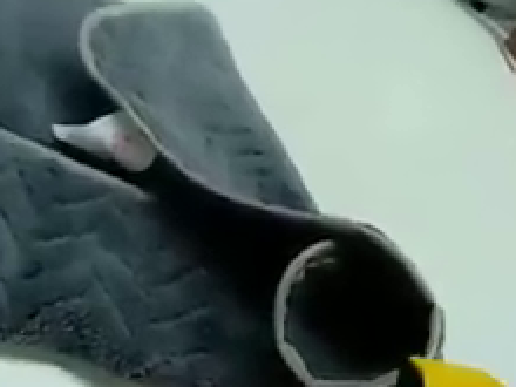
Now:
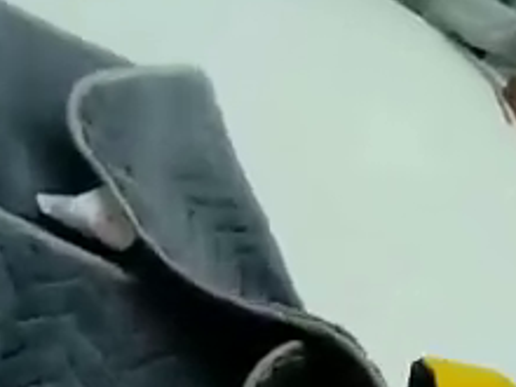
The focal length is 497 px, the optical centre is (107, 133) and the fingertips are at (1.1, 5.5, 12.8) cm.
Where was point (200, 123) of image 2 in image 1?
[209, 56]
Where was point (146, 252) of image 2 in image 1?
[166, 168]
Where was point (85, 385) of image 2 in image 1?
[113, 299]
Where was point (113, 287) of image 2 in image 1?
[135, 207]
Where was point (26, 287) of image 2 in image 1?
[47, 208]
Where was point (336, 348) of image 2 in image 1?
[369, 244]
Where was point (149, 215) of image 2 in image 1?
[166, 134]
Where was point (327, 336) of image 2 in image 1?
[358, 233]
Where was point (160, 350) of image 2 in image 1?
[187, 265]
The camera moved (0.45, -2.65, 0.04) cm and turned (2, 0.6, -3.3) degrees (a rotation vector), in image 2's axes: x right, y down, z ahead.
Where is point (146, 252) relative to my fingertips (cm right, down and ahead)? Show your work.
In image 1: (166, 168)
Lens distortion: small
With the camera's turn undone = (166, 168) rotated by (-2, -0.6, 3.3) degrees = (158, 189)
Shift in y = 189 − 252 = -63 px
Pixels from centre = 189 − 133 = 56 px
Depth = (focal length × move down − pixels from centre × move ahead) / shift = (497 × (-2.65) − 56 × 0.04) / (-63) = (-1317.05 − 2.24) / (-63) = -1319.29 / (-63) = 20.9 cm
Right of the camera = (x − centre x) × depth / focal length = (146 − 107) × 20.9 / 497 = 1.6 cm
Down from the camera = (y − centre y) × depth / focal length = (252 − 133) × 20.9 / 497 = 5.0 cm
From the fingertips = (right, down, depth) − fingertips = (1.6, 5.0, 20.9) − (1.1, 5.5, 12.8) = (0.5, -0.5, 8.1) cm
Would closing now pinch that exact spot? no
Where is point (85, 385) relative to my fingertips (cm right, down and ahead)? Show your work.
In image 1: (113, 299)
Lens distortion: too large to triangulate
Estimated depth ≈ 15.8 cm
Right of the camera ≈ -0.8 cm
Down from the camera ≈ 8.8 cm
From the fingertips = (right, down, depth) − fingertips = (-0.8, 8.8, 15.8) − (1.1, 5.5, 12.8) = (-1.9, 3.3, 3.0) cm
Would closing now pinch that exact spot? no
